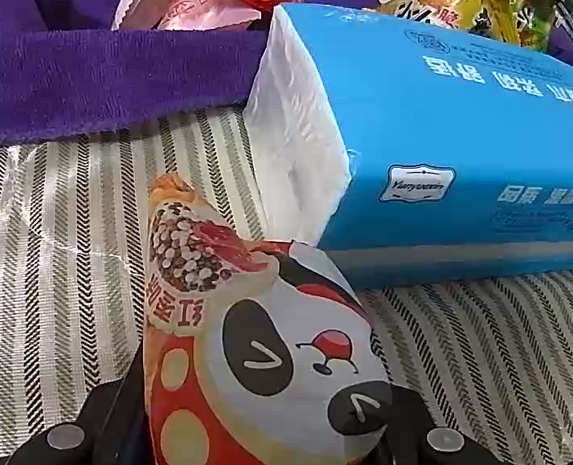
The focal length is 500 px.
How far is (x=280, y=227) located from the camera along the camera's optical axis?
156mm

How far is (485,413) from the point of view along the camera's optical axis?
13.8 centimetres

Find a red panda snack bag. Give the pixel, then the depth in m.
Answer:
[255,396], 0.076 m

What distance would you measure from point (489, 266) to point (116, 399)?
5.15 inches

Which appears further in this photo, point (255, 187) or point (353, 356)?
point (255, 187)

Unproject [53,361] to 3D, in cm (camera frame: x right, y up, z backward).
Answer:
(-6.1, -3.5, -11.7)

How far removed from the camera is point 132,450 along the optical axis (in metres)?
0.076

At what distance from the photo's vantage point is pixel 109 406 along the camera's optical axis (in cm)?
8.6

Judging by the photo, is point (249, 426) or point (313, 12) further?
point (313, 12)

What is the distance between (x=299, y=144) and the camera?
14.2cm

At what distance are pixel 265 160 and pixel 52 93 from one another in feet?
0.260

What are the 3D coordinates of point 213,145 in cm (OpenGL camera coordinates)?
(-2.8, 3.3, -18.5)

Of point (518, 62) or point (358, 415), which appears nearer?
point (358, 415)

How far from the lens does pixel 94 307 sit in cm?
13.1

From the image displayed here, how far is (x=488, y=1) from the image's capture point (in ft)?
0.753

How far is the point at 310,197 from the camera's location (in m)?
0.132
